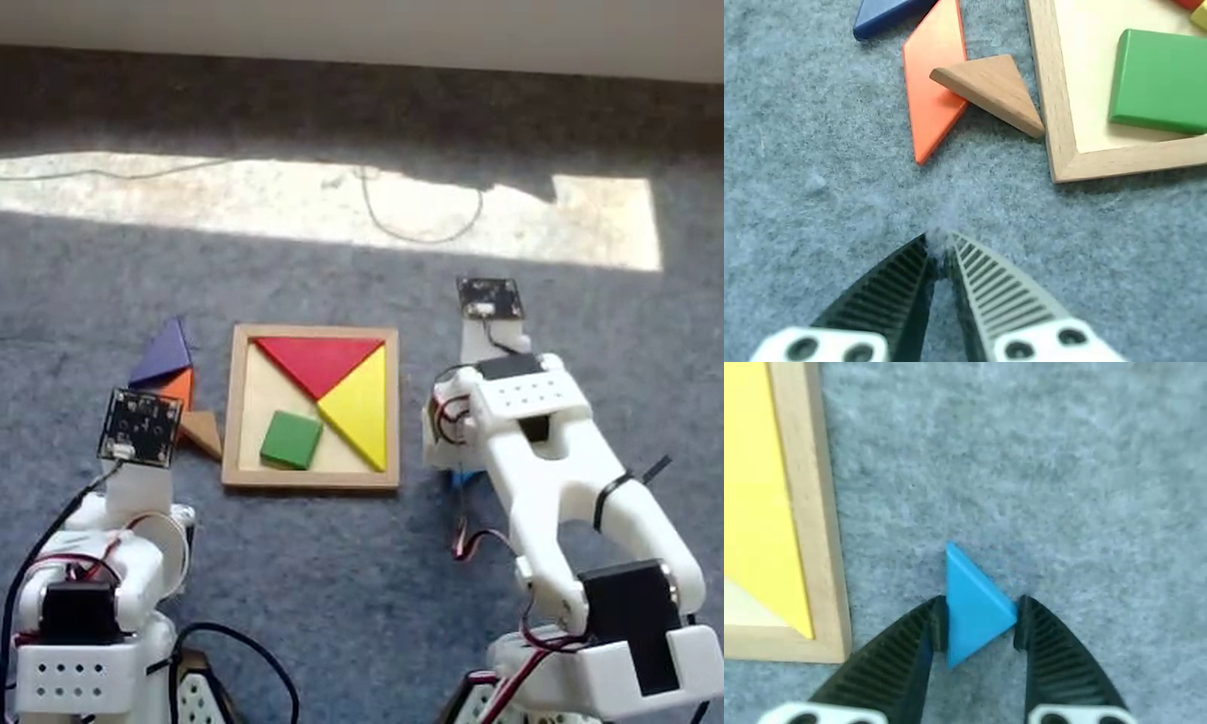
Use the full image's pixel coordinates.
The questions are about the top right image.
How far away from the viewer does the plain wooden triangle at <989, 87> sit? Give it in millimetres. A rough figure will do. 121mm
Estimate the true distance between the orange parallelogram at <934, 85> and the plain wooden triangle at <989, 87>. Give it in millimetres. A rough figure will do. 22mm
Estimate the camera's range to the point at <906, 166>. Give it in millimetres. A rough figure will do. 137mm
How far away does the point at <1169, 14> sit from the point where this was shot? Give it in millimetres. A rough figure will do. 132mm
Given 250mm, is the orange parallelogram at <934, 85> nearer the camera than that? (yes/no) yes
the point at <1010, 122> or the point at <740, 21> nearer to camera the point at <1010, 122>
